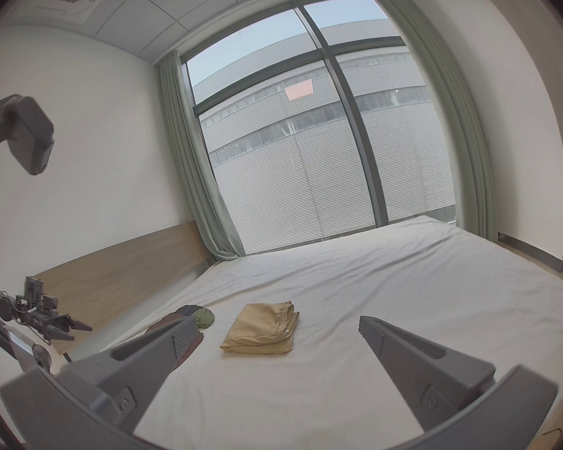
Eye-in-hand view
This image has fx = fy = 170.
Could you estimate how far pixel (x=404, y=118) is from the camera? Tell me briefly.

3.7 ft or so.

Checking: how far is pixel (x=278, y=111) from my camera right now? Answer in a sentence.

That's 4.7 ft.

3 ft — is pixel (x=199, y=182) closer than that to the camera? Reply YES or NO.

NO

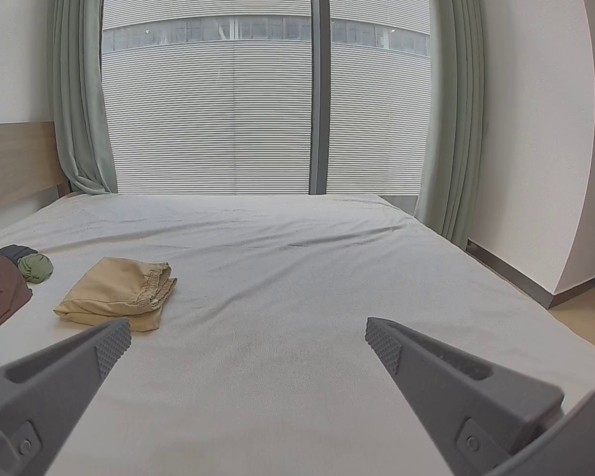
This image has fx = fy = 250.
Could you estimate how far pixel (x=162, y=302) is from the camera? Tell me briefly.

1.7 ft or so.

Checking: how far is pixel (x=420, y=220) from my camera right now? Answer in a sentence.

That's 5.3 ft.

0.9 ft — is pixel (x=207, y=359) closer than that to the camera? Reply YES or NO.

NO

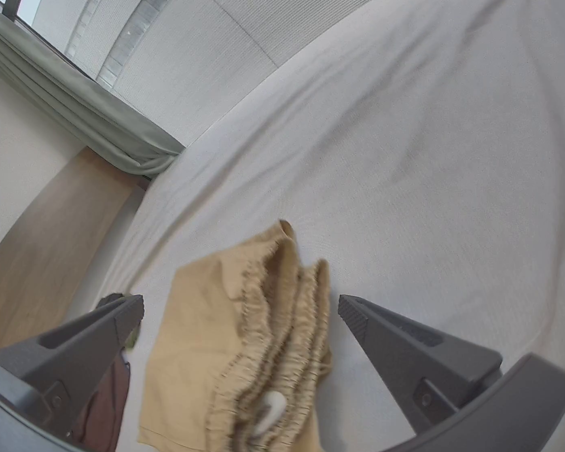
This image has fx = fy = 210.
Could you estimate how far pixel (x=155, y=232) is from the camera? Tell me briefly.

1.8 ft or so.

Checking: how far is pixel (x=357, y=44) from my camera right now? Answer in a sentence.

That's 1.3 ft.

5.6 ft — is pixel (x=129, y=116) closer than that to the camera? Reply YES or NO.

YES

